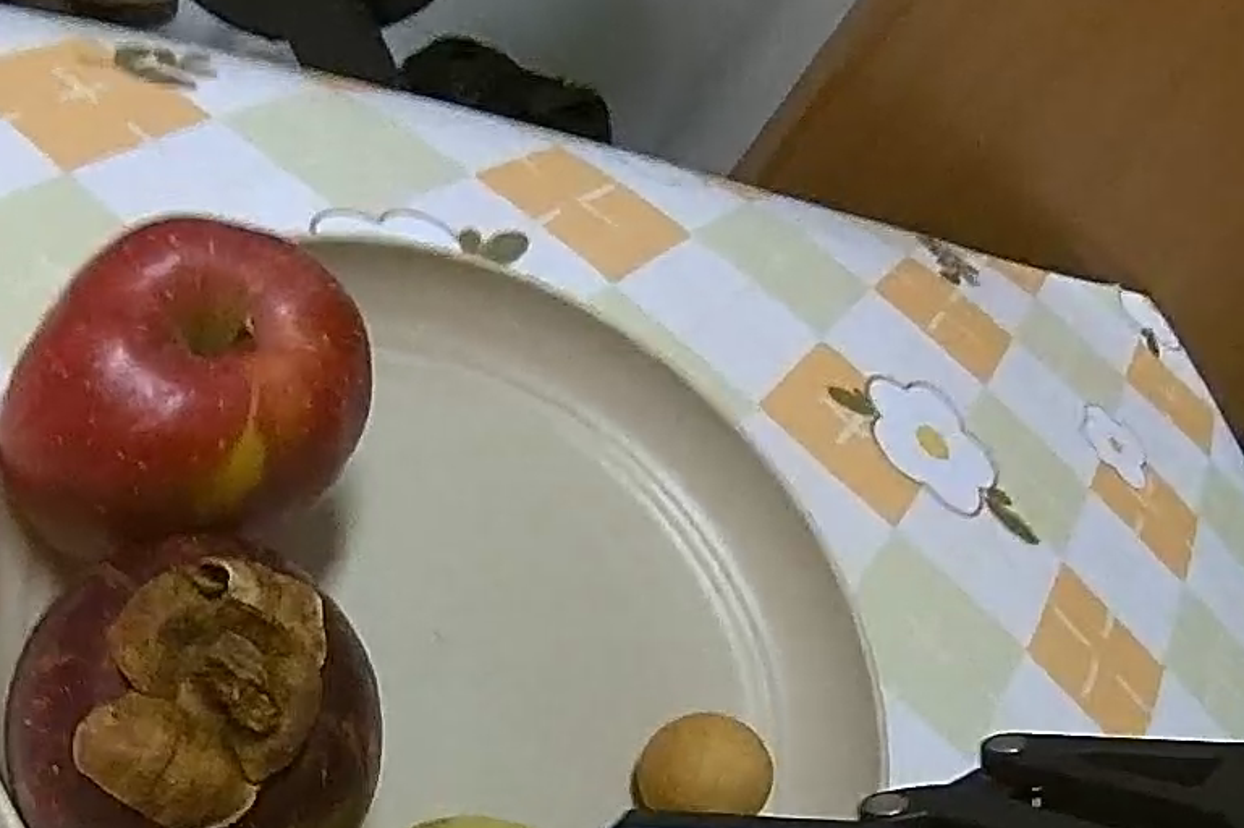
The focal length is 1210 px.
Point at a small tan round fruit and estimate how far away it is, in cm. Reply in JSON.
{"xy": [704, 764], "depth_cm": 21.5}
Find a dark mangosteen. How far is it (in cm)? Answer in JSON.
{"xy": [194, 723], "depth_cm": 14.8}
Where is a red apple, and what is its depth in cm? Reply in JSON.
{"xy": [181, 387], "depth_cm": 17.3}
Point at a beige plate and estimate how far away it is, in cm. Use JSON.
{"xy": [605, 539], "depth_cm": 25.6}
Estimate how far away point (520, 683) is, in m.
0.23
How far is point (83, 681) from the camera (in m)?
0.15
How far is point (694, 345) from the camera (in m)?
0.32
